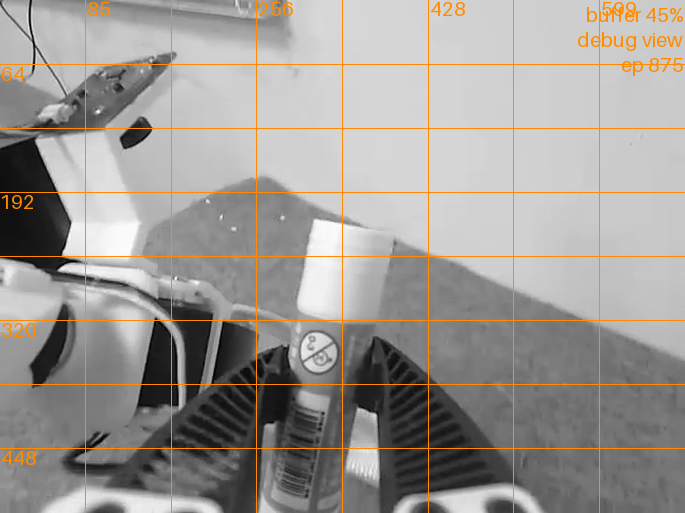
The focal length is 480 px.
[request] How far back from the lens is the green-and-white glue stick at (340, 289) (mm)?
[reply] 119 millimeters
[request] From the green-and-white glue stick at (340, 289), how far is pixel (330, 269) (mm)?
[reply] 6 millimeters
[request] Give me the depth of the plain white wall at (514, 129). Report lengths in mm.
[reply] 445 millimeters
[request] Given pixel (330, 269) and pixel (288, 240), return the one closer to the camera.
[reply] Pixel (330, 269)
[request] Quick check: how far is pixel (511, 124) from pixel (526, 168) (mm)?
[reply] 44 millimeters
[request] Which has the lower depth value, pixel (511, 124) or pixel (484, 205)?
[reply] Pixel (511, 124)
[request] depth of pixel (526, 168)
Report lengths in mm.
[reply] 456 millimeters
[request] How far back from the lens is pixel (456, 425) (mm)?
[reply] 94 millimeters
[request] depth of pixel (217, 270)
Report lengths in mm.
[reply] 613 millimeters
